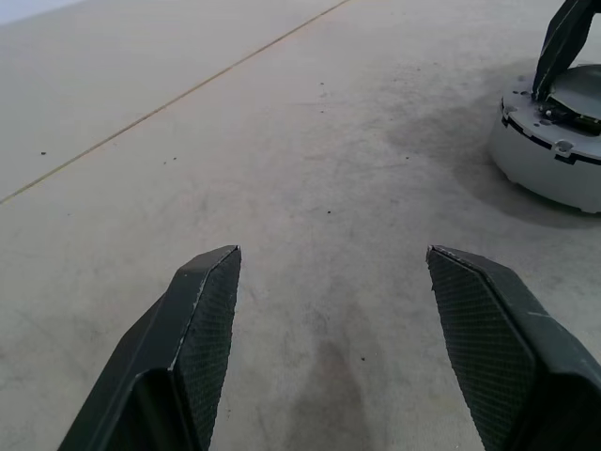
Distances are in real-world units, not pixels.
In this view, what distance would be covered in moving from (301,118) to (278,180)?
6.7cm

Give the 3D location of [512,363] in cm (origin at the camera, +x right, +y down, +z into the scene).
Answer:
(3.7, 2.3, 6.4)

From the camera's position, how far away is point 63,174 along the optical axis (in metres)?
0.21

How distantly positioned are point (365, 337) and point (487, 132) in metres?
0.16

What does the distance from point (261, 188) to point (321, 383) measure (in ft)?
0.35

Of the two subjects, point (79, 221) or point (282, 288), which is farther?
point (79, 221)

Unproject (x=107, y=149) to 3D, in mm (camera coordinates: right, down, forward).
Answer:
(-120, -50, 227)

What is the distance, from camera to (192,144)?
227 millimetres

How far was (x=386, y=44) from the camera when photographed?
32.9 cm

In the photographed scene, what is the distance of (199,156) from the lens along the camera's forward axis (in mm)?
217

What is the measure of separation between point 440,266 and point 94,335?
123 millimetres

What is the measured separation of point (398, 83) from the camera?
27.2 cm

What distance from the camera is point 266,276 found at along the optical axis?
5.93 inches

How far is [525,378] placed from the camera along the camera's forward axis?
0.06m

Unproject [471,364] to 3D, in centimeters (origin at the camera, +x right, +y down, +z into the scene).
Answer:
(3.8, 3.0, 8.1)

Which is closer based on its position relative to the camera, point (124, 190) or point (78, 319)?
point (78, 319)

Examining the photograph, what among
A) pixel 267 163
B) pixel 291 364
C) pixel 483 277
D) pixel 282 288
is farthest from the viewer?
pixel 267 163

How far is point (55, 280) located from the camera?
0.15m

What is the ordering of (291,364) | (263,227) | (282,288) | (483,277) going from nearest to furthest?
1. (483,277)
2. (291,364)
3. (282,288)
4. (263,227)

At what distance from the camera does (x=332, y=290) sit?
0.14 meters

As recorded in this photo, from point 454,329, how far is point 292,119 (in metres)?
0.18

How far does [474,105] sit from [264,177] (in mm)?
153

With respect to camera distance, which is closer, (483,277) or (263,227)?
(483,277)
